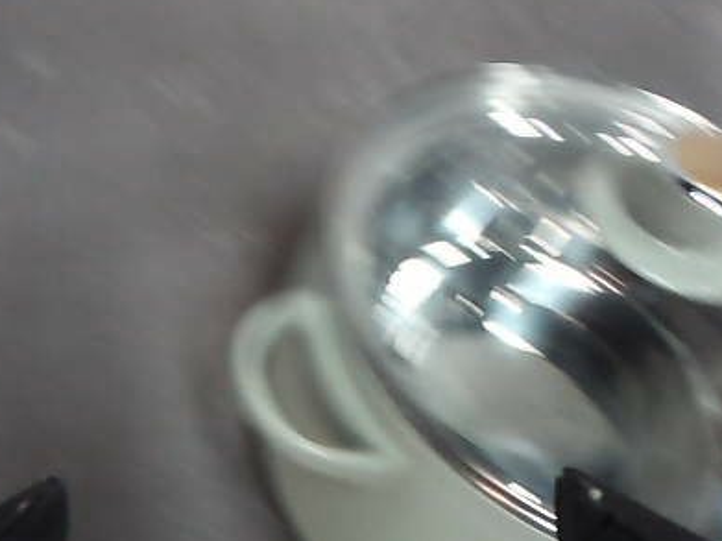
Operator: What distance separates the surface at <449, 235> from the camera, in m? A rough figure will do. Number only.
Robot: 0.40
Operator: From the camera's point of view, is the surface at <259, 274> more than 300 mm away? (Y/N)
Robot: Y
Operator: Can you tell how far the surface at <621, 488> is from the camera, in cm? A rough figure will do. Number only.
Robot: 41
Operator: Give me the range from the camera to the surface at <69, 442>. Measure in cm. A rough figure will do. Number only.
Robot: 37
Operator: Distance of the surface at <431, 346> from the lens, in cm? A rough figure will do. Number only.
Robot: 44
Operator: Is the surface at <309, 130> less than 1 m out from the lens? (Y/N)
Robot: Y
